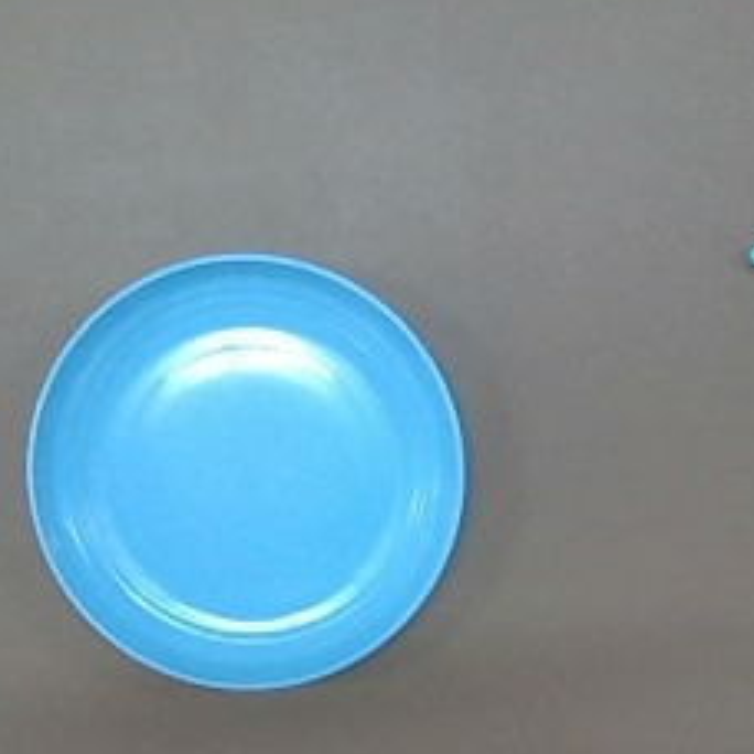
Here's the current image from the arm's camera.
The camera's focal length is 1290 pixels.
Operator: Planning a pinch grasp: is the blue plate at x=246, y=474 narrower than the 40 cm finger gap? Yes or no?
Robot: yes
